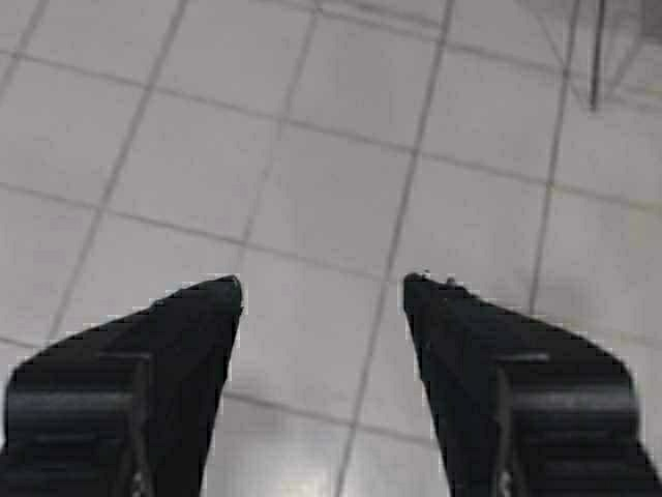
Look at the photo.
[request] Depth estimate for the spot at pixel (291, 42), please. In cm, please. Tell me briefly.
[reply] 149 centimeters.
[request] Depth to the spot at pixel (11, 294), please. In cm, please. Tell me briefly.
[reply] 130 centimeters.
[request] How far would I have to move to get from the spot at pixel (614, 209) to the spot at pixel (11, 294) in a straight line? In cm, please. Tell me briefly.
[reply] Roughly 120 centimeters in a straight line.
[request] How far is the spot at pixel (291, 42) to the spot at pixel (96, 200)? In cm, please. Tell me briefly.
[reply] 53 centimeters
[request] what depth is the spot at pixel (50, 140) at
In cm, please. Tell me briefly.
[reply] Estimated at 139 centimeters.
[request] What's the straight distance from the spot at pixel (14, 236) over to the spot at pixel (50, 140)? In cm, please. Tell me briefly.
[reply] Roughly 21 centimeters in a straight line.
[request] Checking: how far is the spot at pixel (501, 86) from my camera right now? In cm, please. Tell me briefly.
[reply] Around 148 centimeters.
